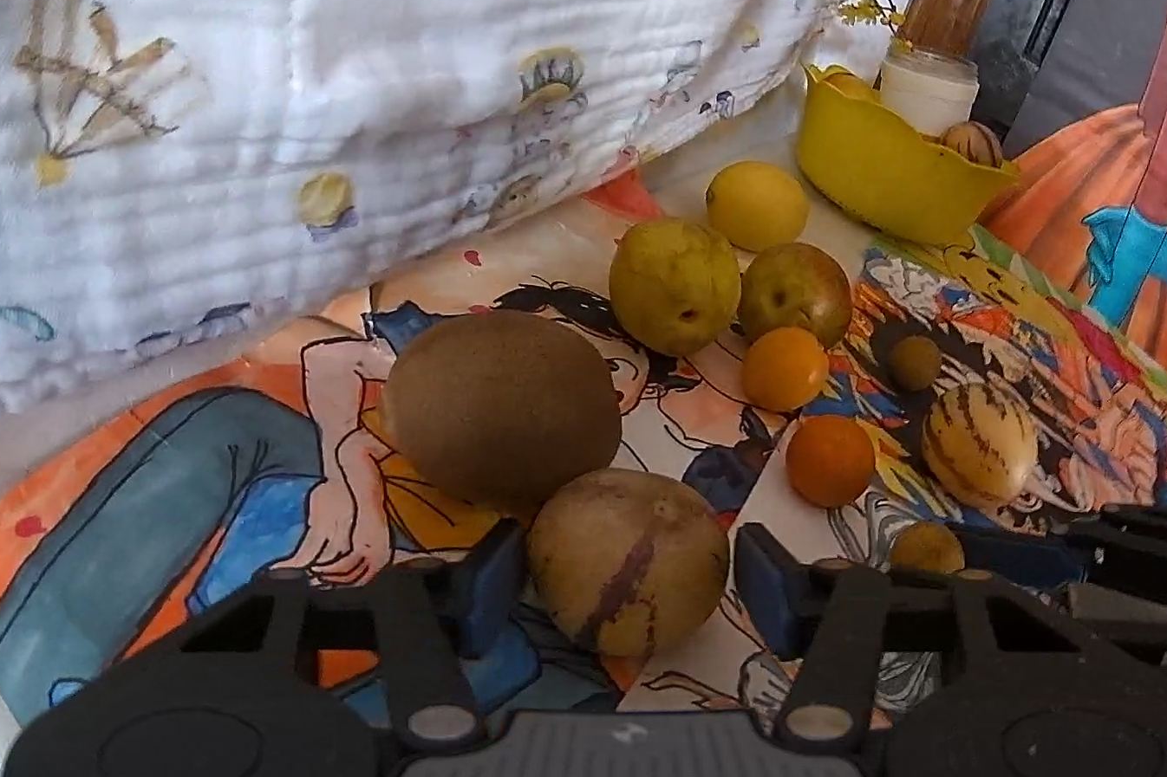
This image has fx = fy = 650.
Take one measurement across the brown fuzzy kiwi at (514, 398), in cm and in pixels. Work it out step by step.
True span: about 5.8 cm
Endpoints: (412, 464), (594, 348)
Span in the image = sqrt((594 - 412)^2 + (464 - 348)^2) = 216 px
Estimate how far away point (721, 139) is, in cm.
46.8
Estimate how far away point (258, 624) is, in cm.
8.0
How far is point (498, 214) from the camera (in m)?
0.202
